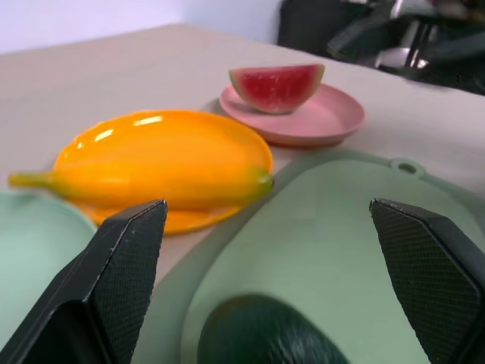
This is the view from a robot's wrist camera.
Does the red watermelon wedge have a width smaller than 0.14 m? -> yes
The location of the red watermelon wedge at (276, 86): how do I move the pink plate at (302, 118) there, using the camera's left/right, up/down and forward/back? -> left 0.039 m, then up 0.036 m, then back 0.027 m
